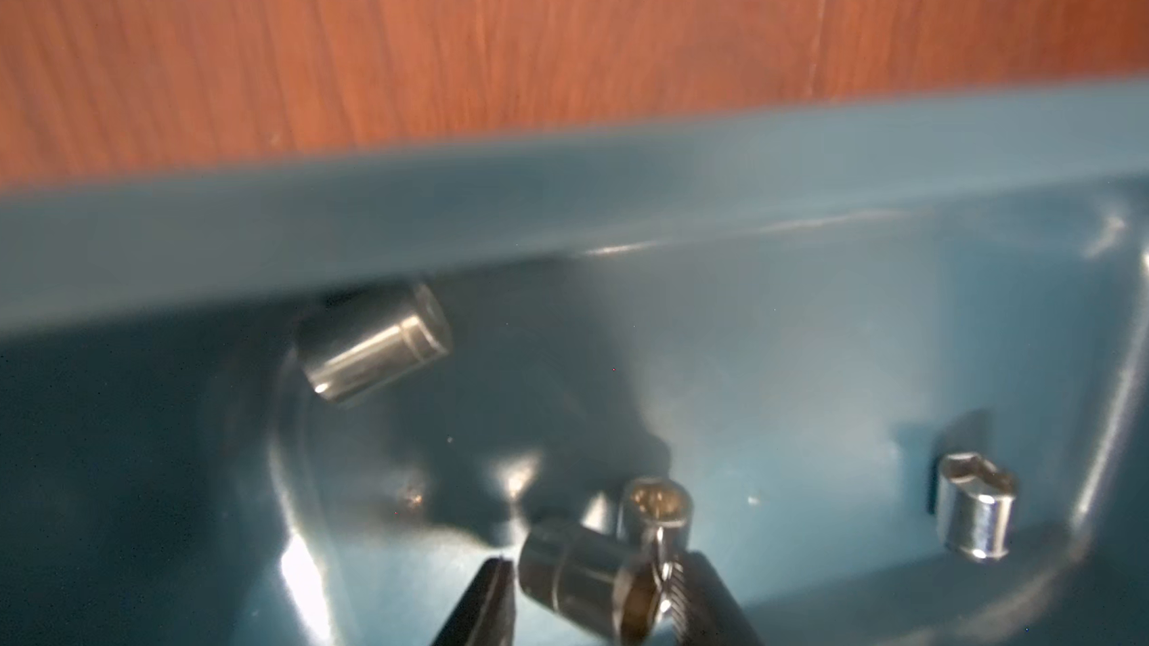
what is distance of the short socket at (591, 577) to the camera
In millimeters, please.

88 millimeters

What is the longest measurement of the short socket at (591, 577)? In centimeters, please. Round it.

3 centimeters

